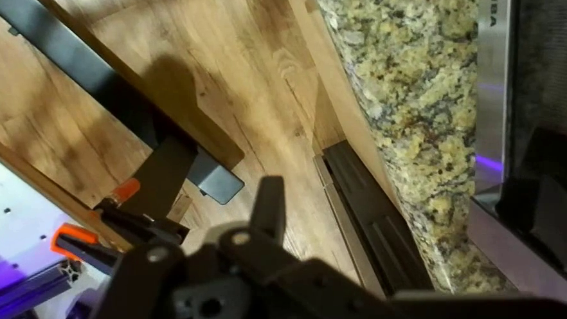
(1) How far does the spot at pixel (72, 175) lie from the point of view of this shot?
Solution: 123.5 cm or so.
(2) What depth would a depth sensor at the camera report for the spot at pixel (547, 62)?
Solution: 24.7 cm.
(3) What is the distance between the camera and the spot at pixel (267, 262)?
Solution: About 10.7 cm.
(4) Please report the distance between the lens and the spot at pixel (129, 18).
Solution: Approximately 116.1 cm.
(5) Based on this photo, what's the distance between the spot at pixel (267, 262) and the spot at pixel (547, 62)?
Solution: I get 21.8 cm.
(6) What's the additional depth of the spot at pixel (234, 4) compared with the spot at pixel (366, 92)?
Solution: Roughly 81.4 cm.
